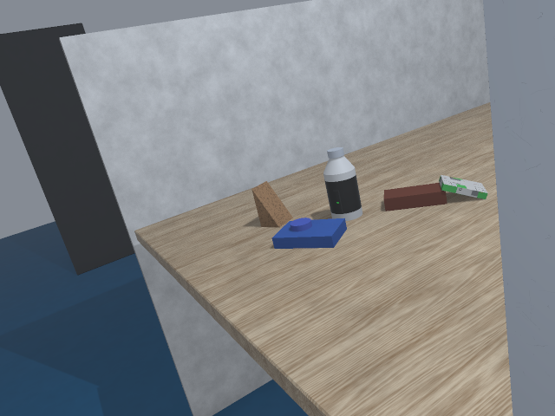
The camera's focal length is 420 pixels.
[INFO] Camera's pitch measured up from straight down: 73°
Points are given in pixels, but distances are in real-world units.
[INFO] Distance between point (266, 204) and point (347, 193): 16.8 cm
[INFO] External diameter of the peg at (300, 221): 3.8 cm
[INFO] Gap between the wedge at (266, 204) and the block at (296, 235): 4.1 cm
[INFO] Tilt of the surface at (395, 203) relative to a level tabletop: 90°
